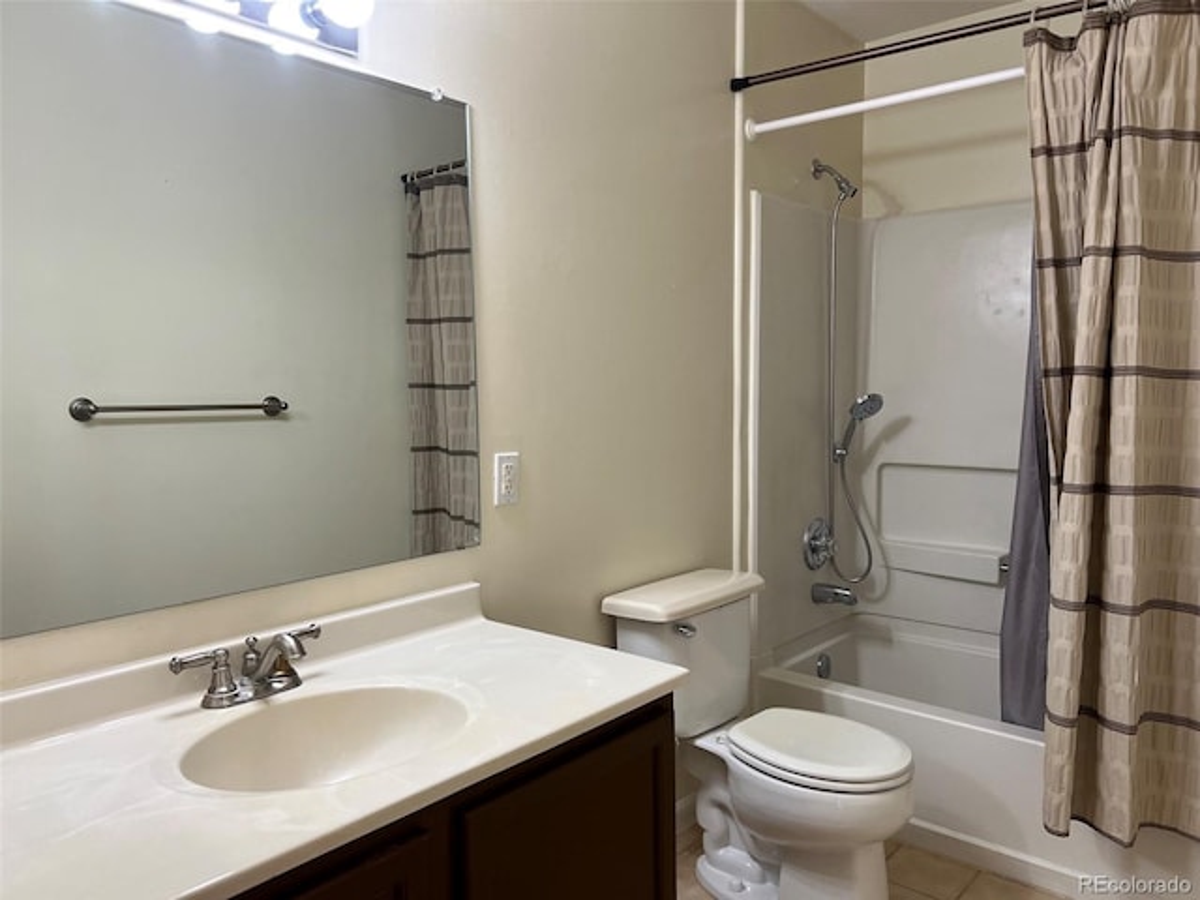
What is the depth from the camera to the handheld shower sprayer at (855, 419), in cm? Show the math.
Edges: (882, 395), (834, 458)
True size parallel to the image plane ~ 27.8 cm
Apparent size = sqrt((882 - 834)**2 + (458 - 395)**2) = 79 px
Focal length ~ 860 px
Depth = focal length * true size / apparent size = 860 * 27.8 / 79 = 302.6 cm
